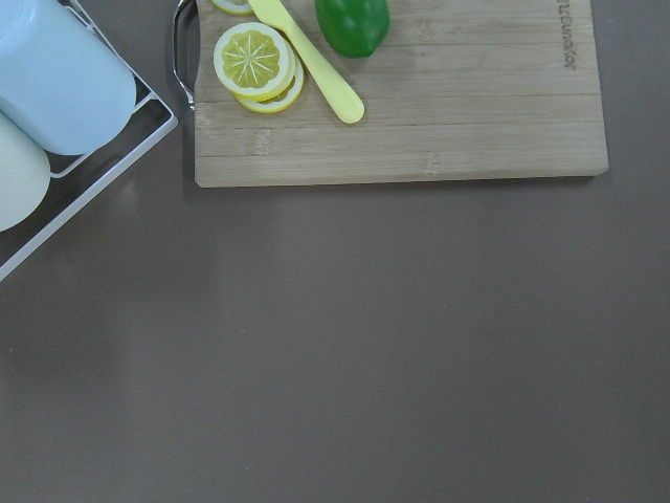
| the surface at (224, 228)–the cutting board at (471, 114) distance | 0.218 m |
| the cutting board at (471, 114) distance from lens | 0.390 m |
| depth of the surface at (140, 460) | 0.366 m |
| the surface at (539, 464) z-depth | 0.376 m |
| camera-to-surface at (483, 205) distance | 0.397 m |
